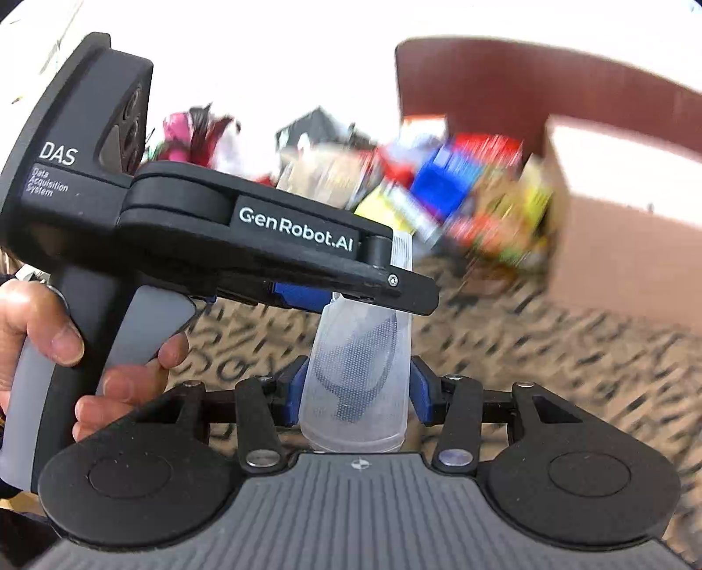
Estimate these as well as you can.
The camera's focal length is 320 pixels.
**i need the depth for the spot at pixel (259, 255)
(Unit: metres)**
0.09 metres

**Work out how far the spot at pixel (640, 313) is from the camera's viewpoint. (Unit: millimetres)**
223 millimetres

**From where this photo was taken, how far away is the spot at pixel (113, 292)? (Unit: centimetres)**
9 centimetres

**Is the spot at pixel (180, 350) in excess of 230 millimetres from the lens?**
No

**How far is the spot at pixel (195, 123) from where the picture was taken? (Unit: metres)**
0.60 metres

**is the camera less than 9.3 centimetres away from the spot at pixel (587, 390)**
No

